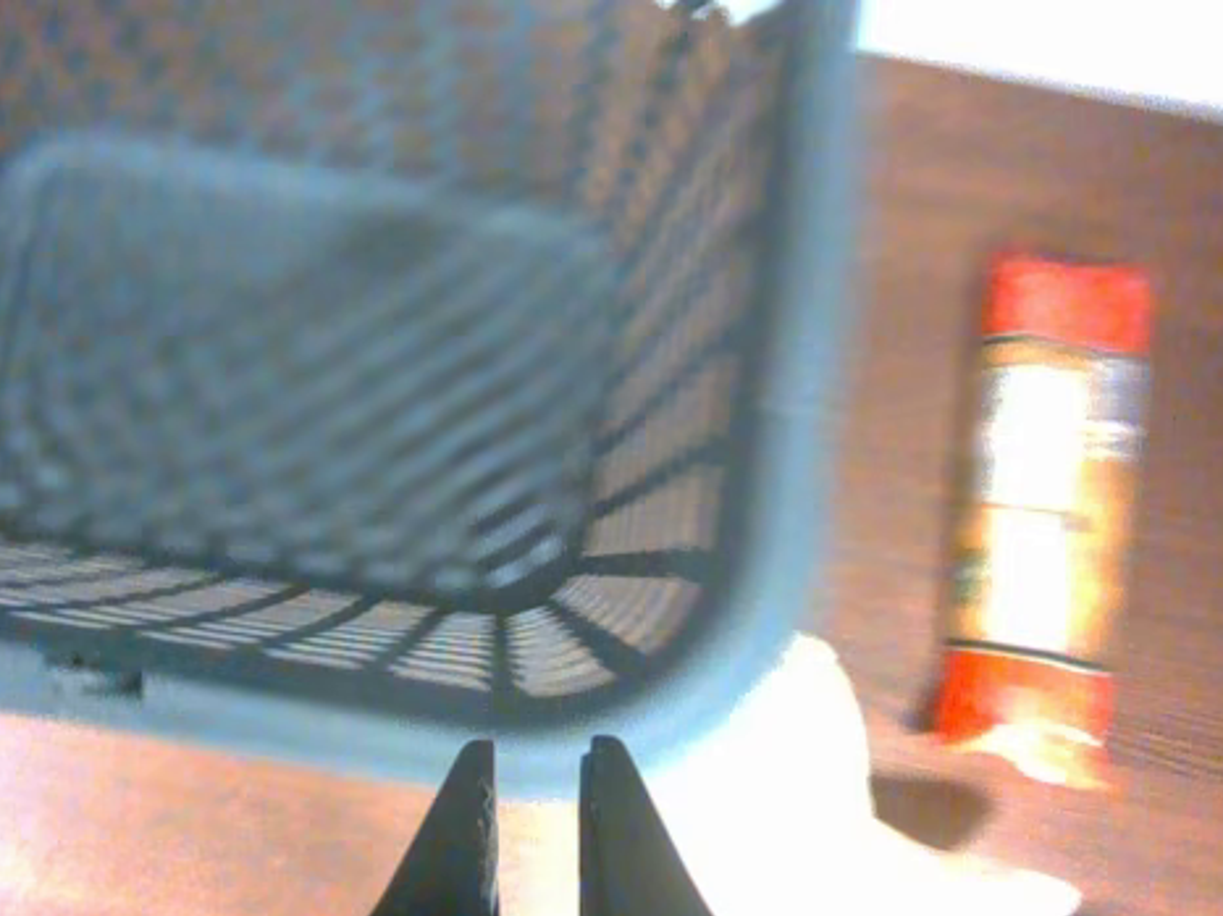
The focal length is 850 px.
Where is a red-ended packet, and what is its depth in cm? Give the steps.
Pixel: (1024, 704)
Edges: (1019, 767), (1070, 263)
Span in the image = √((1070 − 1019)² + (767 − 263)²) = 507 px
Real span ≈ 29.0 cm
Depth = focal length × real span ÷ span in the image = 850 × 29.0 ÷ 507 = 48.6 cm
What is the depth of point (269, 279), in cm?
46.8
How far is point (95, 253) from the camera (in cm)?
46.4
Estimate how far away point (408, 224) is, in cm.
47.8
